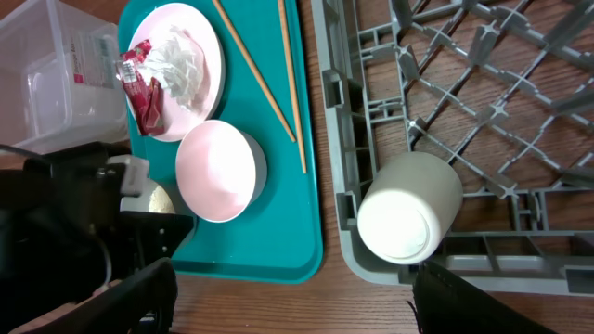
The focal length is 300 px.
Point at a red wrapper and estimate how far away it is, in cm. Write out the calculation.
Position in the image: (145, 93)
Endpoints: (132, 49), (154, 134)
Size in the image = √((154 − 132)² + (134 − 49)²) = 88 px
True size ≈ 13.0 cm
Depth = focal length × true size ÷ size in the image = 300 × 13.0 ÷ 88 = 44.3 cm
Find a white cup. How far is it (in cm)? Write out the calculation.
Position in the image: (411, 203)
Endpoints: (371, 185), (447, 229)
Size in the image = √((447 − 371)² + (229 − 185)²) = 88 px
True size ≈ 5.8 cm
Depth = focal length × true size ÷ size in the image = 300 × 5.8 ÷ 88 = 19.8 cm
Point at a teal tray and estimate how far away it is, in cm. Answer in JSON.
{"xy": [263, 247], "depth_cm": 38.5}
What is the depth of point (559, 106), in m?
0.227
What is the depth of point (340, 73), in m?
0.247
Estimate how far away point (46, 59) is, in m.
0.563
